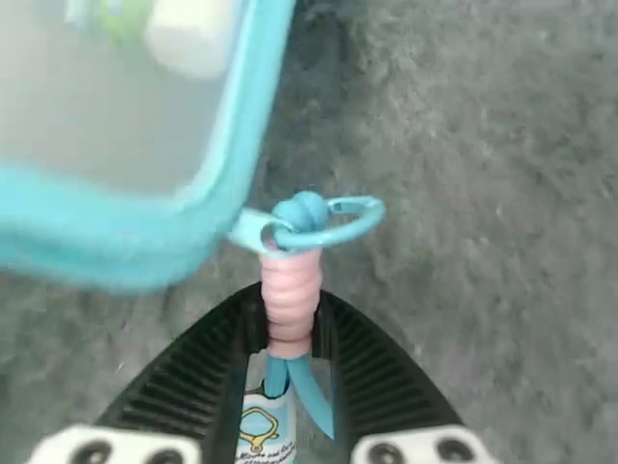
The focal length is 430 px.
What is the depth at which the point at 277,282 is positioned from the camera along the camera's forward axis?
11.8 centimetres

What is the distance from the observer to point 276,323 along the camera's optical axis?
0.403ft

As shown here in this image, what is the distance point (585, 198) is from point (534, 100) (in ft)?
0.143

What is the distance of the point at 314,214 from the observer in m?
0.116

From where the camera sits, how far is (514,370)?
0.568ft

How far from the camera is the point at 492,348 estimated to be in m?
0.172

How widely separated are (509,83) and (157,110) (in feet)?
0.417

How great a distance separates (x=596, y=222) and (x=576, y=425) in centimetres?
8.3

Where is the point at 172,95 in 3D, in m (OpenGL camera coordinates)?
(-0.046, 0.043, -0.138)

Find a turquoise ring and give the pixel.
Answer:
(327, 219)

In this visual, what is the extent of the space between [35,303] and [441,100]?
16.5 cm

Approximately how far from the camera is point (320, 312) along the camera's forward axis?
123mm

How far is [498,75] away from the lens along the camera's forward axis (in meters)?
0.165

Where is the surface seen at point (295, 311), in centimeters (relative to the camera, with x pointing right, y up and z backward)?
(-0.6, -2.2, -12.1)

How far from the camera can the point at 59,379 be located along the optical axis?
0.520 ft
